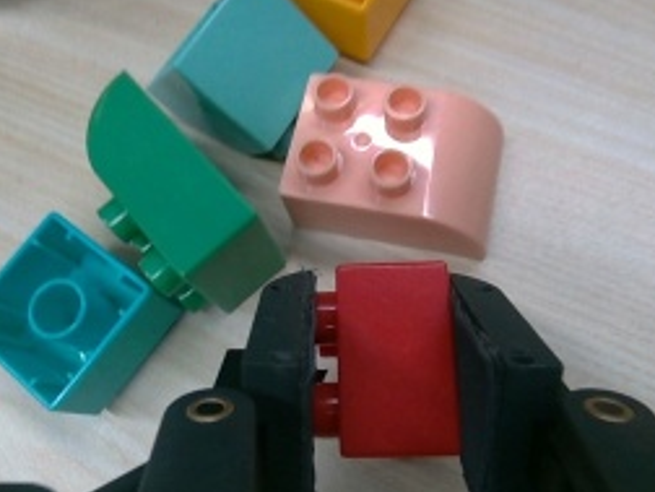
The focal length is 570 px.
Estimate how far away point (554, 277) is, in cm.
13.2
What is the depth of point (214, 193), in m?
0.113
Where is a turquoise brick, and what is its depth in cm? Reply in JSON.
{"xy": [68, 316], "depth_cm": 12.6}
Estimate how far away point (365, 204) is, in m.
0.120
